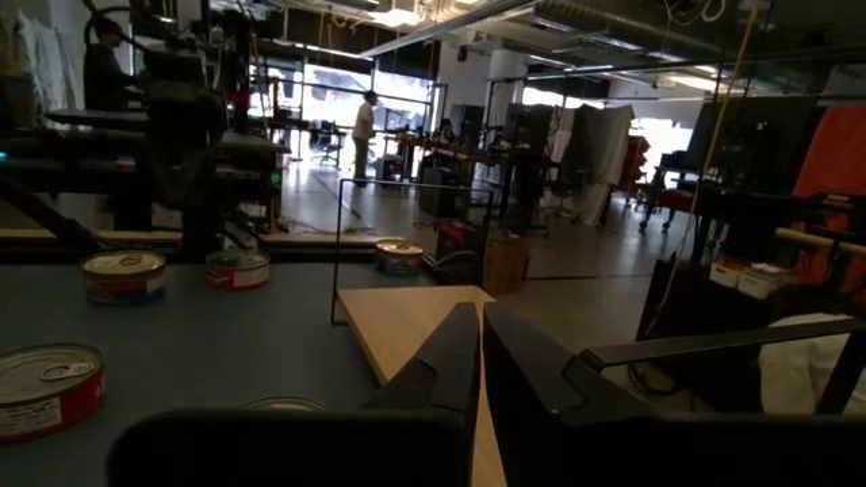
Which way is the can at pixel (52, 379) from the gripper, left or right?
Left.

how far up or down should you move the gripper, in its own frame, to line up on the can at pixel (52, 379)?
Down by 152 mm.

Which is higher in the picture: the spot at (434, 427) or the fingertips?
The fingertips.

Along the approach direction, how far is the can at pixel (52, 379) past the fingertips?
174 mm.

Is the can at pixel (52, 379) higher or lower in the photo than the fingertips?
Lower.

